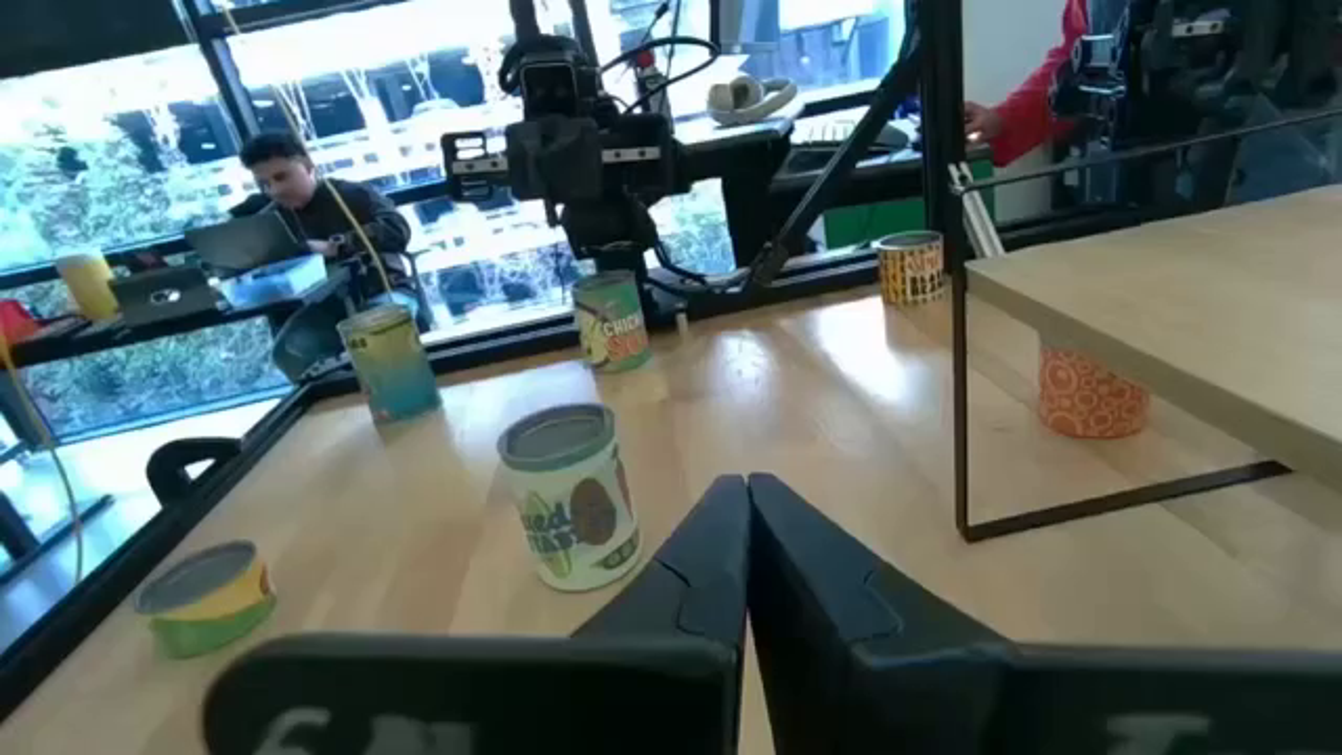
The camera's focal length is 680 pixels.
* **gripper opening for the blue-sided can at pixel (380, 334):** 60 mm
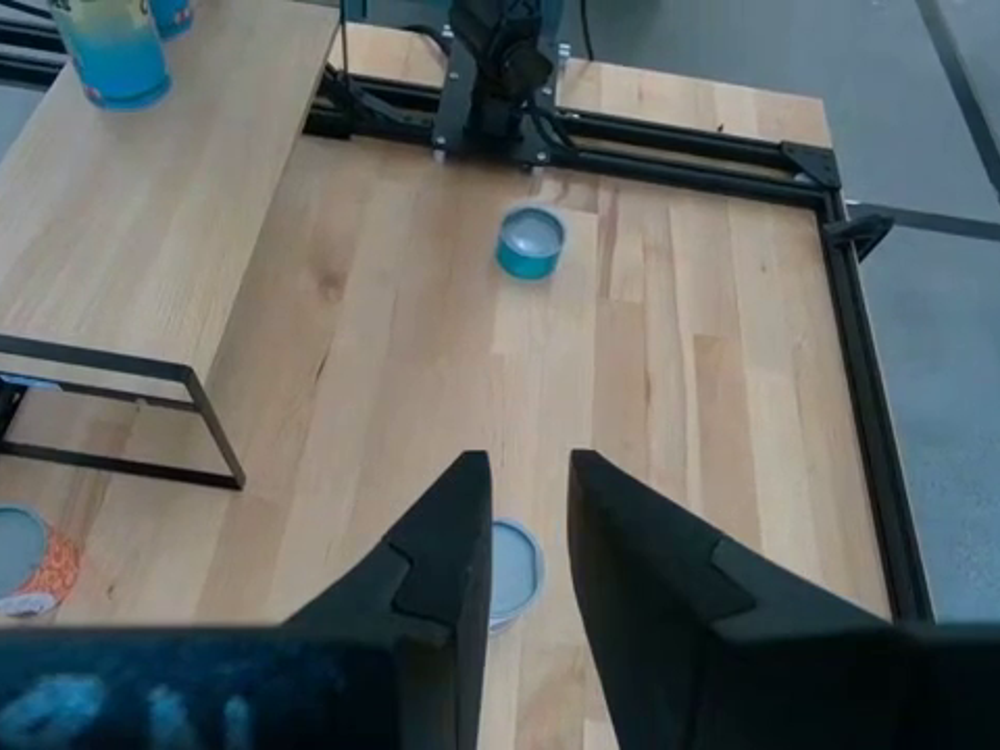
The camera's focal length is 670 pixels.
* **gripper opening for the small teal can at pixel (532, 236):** 62 mm
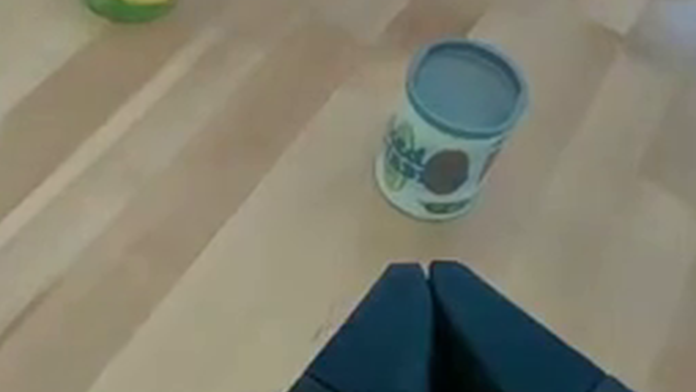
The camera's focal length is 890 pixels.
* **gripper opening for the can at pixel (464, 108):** 55 mm
